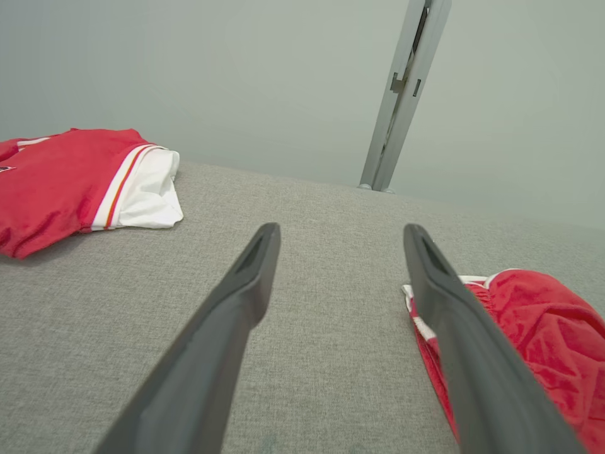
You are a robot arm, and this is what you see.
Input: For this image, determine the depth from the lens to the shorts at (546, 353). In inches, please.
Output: about 6.9 in
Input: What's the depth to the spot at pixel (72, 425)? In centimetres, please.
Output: about 16.2 cm
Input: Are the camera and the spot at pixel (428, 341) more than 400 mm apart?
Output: no
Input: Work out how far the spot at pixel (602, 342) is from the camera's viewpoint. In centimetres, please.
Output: about 18.9 cm
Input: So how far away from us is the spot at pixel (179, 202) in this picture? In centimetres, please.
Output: about 33.3 cm
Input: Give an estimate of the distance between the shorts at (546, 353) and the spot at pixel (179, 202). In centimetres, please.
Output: about 33.8 cm
